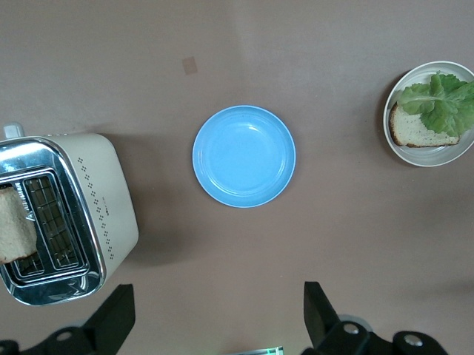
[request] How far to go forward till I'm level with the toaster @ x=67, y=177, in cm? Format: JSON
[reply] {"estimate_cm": 23.4}
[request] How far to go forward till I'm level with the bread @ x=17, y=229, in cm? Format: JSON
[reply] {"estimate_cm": 23.6}
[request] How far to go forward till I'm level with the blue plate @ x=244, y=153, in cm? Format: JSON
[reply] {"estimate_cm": 41.2}
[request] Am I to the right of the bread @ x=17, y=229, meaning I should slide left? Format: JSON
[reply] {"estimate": true}
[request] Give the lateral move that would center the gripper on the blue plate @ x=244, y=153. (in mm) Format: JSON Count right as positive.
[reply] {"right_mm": 20}
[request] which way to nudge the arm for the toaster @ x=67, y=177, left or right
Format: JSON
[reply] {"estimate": "left"}
